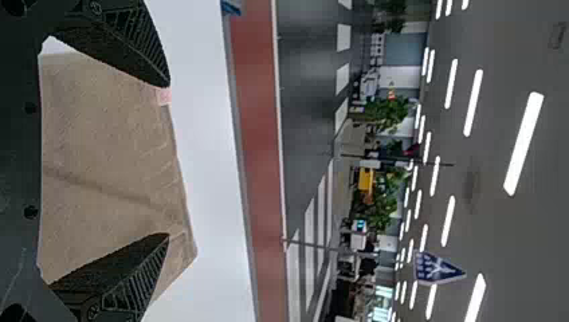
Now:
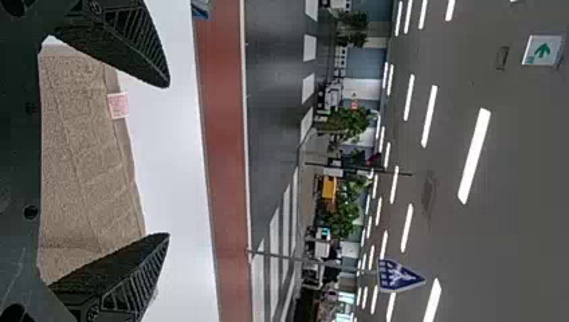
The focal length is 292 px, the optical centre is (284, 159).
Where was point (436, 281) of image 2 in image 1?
[480, 276]
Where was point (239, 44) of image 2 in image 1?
[271, 39]
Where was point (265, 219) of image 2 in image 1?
[300, 208]
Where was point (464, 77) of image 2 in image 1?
[513, 59]
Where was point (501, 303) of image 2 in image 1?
[554, 302]
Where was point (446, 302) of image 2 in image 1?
[490, 299]
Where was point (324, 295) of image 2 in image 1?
[360, 288]
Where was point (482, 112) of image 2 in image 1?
[533, 95]
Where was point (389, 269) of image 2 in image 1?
[427, 261]
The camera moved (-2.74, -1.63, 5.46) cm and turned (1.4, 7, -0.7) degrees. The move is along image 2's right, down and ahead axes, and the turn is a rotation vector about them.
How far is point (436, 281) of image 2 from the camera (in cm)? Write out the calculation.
Match in image 1: (480, 276)
Lens distortion: small
With the camera's turn undone = (480, 276) rotated by (-1.4, -7, 0.7) degrees = (432, 278)
Shift in x = 432 - 436 = -4 px, too small to triangulate
Depth ≈ 456.6 cm
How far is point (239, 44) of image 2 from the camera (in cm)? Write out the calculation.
Match in image 1: (271, 39)
Lens distortion: small
With the camera's turn undone = (271, 39) rotated by (-1.4, -7, 0.7) degrees = (237, 45)
Shift in x = 237 - 239 = -2 px, too small to triangulate
Depth ≈ 278.6 cm
